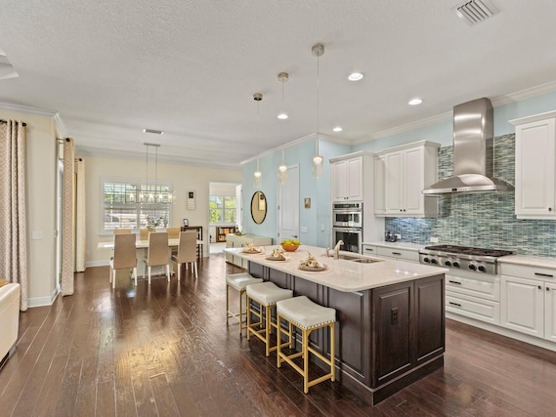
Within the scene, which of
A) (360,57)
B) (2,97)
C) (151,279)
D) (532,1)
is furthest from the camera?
(151,279)

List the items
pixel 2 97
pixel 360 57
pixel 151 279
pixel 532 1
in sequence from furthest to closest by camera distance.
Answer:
pixel 151 279 > pixel 2 97 > pixel 360 57 > pixel 532 1

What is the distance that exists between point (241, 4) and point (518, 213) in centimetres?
360

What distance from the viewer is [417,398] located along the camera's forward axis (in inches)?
83.1

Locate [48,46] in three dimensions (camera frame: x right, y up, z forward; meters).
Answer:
(-2.02, 1.42, 2.47)

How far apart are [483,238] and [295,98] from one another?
124 inches

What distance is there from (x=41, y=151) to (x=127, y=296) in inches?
99.4

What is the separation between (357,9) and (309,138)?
3403 mm

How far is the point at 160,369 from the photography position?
2.48m

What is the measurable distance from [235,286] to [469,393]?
2.32m

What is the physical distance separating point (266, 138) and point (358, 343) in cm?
433

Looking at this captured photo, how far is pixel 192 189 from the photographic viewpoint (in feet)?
27.7

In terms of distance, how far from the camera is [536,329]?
2892 millimetres

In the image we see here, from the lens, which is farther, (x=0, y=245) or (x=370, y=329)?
(x=0, y=245)

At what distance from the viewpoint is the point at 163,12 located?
2.04 meters

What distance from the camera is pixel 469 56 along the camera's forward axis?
8.60 ft

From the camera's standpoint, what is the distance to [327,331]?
8.10 ft

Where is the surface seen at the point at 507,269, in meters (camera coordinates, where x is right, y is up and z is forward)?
(2.53, -0.67, 3.11)

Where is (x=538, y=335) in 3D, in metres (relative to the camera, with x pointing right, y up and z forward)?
(2.67, -1.30, 2.88)

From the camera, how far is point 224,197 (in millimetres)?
12245

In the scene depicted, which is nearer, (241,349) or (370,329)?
(370,329)

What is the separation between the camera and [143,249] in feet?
19.7

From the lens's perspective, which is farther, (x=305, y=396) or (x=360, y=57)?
(x=360, y=57)
